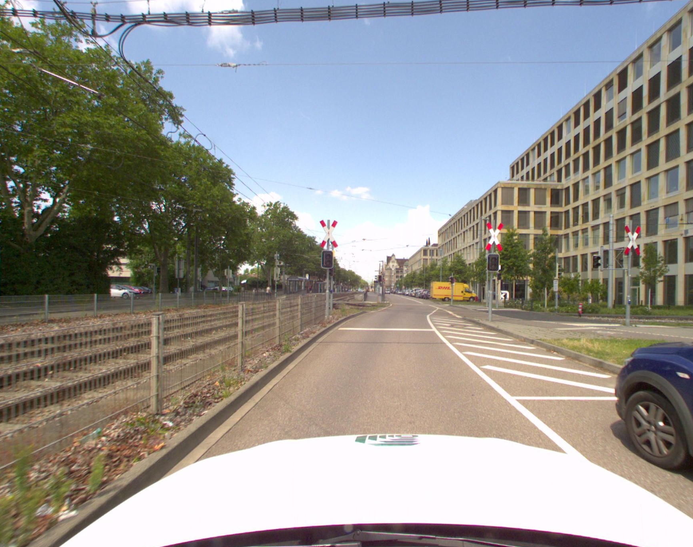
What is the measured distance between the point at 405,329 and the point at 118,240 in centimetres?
2971

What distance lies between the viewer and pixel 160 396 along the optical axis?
4.19m

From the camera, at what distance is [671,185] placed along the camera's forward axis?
38.3 m

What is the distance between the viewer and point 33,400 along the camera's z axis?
2.75m

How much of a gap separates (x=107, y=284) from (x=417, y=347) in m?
33.1

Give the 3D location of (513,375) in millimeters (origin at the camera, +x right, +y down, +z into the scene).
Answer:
(2877, 1729, 6308)

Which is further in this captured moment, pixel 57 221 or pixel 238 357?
pixel 57 221

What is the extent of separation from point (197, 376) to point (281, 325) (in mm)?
4180

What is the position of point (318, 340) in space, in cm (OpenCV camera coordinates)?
(-73, 192, 1114)

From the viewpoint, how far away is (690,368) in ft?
9.01

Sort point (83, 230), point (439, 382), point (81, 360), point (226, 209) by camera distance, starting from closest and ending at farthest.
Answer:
point (81, 360), point (439, 382), point (83, 230), point (226, 209)

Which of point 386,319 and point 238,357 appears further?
point 386,319

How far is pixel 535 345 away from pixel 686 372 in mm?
7514

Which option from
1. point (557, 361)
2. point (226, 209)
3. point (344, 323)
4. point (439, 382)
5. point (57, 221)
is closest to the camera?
point (439, 382)

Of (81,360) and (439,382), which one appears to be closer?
(81,360)

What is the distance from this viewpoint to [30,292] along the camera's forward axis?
2646 centimetres

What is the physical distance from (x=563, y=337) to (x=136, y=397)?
10.2 m

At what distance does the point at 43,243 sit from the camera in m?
27.3

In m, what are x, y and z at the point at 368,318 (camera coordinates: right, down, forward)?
(1.17, 2.21, 18.98)

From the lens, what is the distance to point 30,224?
26468 millimetres

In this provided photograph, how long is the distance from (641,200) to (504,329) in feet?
141

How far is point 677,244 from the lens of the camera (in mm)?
36898

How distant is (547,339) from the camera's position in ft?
32.9
